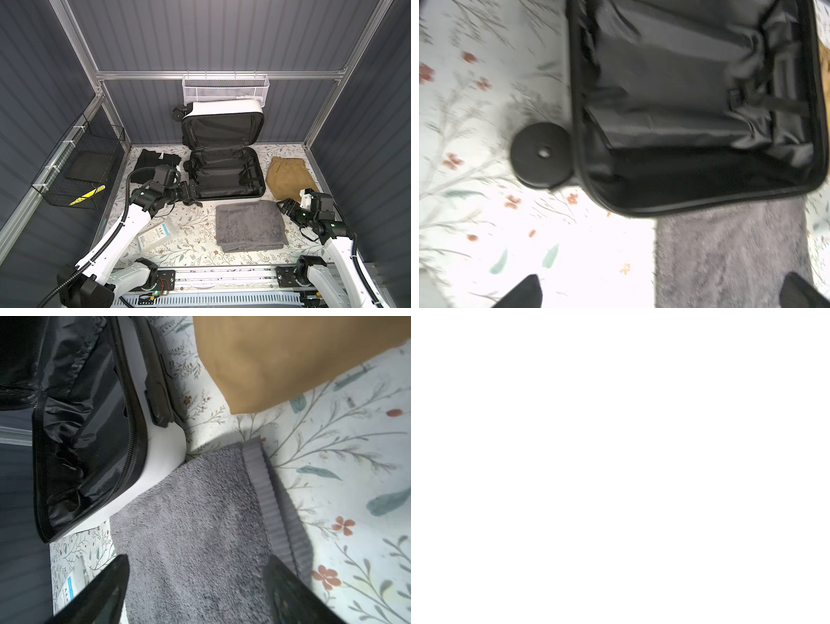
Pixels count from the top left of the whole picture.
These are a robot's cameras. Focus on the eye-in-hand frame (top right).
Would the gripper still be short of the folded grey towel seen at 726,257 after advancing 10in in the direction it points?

nope

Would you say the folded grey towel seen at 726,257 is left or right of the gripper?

right

